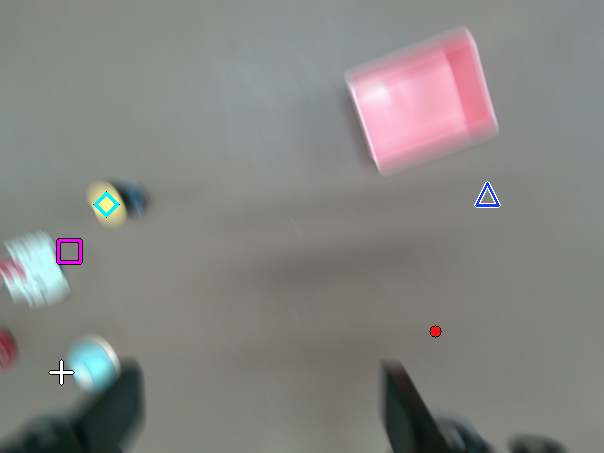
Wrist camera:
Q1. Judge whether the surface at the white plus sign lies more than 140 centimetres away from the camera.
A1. no

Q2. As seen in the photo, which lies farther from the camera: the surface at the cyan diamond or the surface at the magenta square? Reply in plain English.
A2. Looks like the surface at the magenta square.

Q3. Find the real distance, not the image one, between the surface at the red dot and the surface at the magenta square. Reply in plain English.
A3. Approximately 54 centimetres.

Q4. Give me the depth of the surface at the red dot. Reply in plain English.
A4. 60 centimetres.

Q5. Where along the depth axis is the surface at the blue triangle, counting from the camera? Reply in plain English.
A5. The surface at the blue triangle sits about 56 centimetres away.

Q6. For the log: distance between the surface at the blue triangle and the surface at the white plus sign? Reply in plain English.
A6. Somewhere around 69 centimetres.

